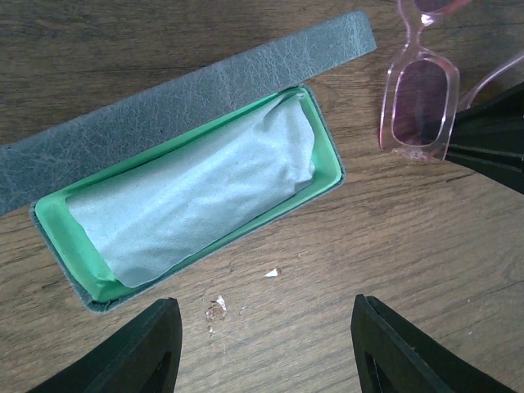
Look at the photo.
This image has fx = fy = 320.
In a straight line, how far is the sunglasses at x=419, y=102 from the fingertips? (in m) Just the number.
0.206
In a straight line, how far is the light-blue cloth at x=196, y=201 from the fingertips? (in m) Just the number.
0.104
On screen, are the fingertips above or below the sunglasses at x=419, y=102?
below
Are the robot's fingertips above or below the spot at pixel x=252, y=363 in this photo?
above
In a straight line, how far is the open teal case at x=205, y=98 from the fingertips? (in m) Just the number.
0.072
